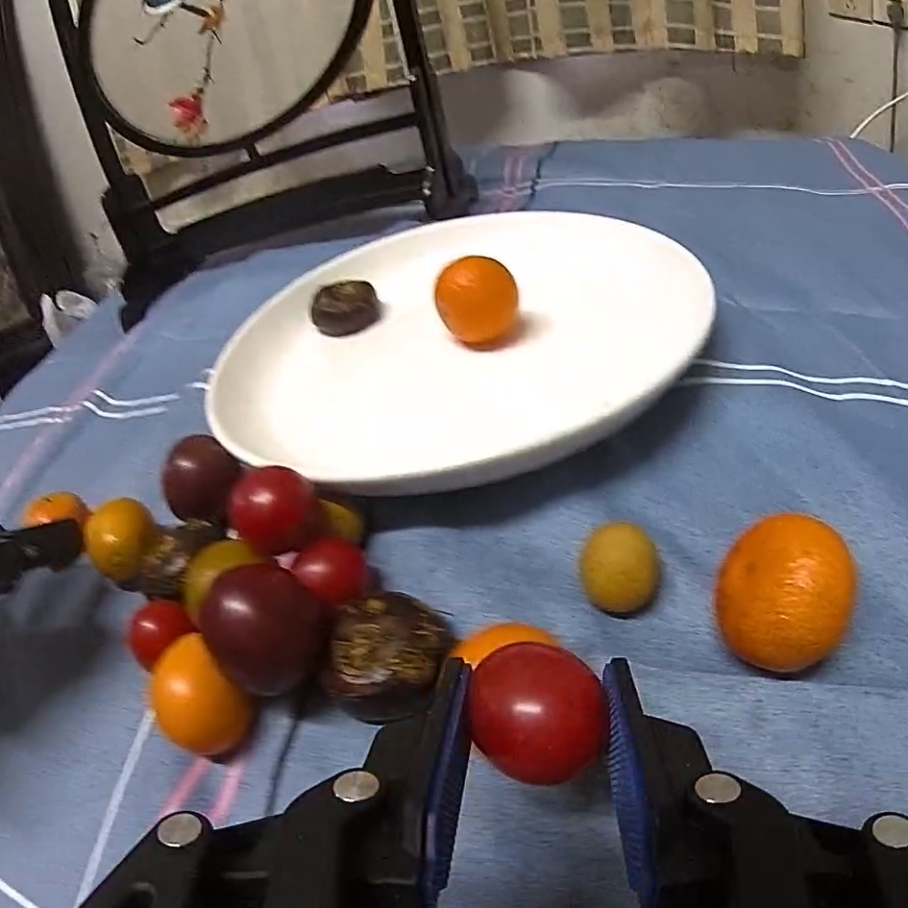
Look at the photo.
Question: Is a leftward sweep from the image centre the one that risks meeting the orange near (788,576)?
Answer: no

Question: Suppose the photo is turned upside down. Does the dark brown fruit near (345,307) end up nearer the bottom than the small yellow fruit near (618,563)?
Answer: yes

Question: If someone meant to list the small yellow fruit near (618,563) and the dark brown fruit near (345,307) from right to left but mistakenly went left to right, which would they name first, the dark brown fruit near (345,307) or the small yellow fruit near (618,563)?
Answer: the dark brown fruit

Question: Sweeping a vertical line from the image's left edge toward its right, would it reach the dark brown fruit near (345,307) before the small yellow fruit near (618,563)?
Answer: yes

